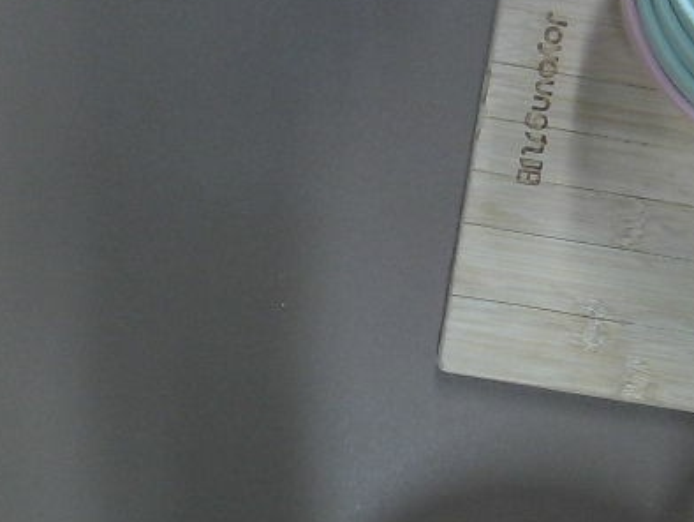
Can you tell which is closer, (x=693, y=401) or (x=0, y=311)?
(x=693, y=401)

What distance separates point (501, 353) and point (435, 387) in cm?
3.5

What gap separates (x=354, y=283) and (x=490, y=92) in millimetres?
100

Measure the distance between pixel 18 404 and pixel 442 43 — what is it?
244 mm

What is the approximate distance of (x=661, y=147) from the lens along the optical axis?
1.087ft

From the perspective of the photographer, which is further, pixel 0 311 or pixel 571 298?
pixel 0 311

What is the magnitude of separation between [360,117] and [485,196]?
0.212ft

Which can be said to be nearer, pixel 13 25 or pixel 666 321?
pixel 666 321

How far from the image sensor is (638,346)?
13.28 inches

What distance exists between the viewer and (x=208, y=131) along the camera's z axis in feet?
1.176

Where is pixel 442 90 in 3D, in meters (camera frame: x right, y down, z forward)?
(0.041, -0.073, 0.350)

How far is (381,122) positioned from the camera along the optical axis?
0.353 m

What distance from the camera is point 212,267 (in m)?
0.362

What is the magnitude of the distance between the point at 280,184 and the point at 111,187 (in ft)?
0.240

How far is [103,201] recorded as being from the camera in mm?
363

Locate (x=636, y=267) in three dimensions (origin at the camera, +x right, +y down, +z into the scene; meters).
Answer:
(0.122, 0.003, 0.335)

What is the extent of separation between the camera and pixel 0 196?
14.42 inches

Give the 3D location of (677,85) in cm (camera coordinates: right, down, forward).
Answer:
(11.1, -5.9, 26.7)

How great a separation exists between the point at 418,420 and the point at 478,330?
51 mm

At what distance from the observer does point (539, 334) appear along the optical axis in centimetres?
34.0

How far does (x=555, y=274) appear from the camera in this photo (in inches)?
13.29
